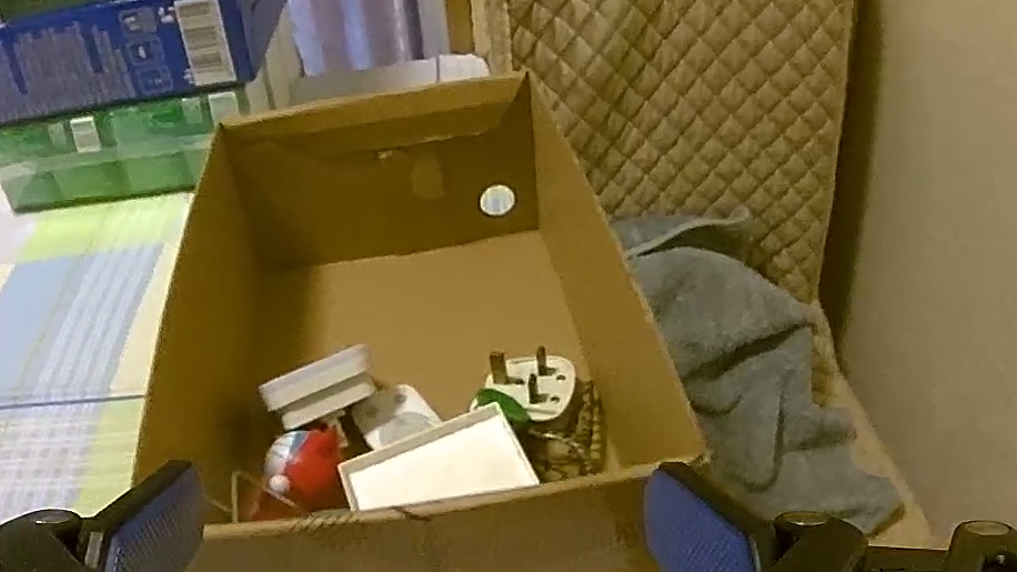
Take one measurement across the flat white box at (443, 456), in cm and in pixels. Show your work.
Real size ~ 9.0 cm
Opposite edges: (341, 474), (520, 444)
Apparent size = sqrt((520 - 341)**2 + (474 - 444)**2) = 181 px
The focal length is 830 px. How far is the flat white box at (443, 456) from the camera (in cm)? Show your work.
Depth = focal length * real size / apparent size = 830 * 9.0 / 181 = 41.3 cm
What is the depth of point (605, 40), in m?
0.80
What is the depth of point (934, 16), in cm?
72.7
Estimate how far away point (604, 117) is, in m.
0.84
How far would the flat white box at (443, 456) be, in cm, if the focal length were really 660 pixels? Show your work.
Depth = focal length * real size / apparent size = 660 * 9.0 / 181 = 32.8 cm
